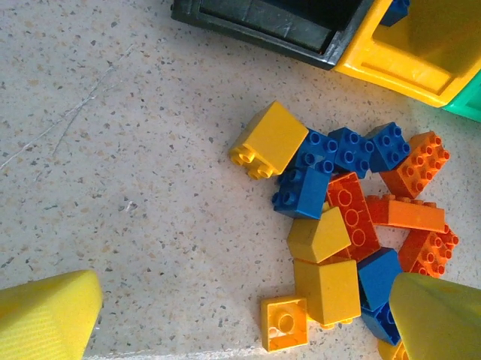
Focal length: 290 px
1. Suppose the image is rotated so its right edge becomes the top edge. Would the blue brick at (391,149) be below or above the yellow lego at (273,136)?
above
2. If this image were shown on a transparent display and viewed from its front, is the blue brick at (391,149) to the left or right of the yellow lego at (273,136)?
right
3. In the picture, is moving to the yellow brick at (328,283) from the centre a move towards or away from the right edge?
towards
